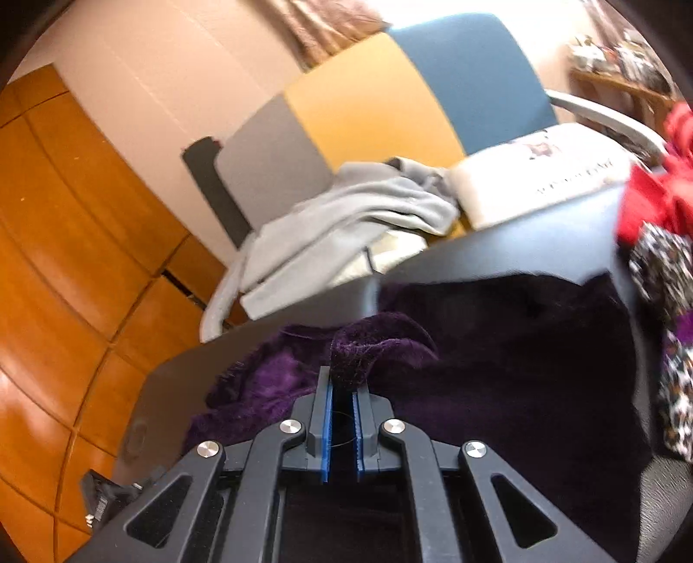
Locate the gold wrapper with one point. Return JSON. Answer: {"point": null}
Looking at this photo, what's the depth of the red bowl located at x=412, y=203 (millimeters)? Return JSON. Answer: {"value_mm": null}
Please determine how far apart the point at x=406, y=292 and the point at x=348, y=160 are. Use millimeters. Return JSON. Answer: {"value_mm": 637}
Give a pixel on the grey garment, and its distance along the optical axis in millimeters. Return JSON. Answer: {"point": [347, 208], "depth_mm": 605}
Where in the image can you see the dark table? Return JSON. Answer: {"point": [498, 251]}
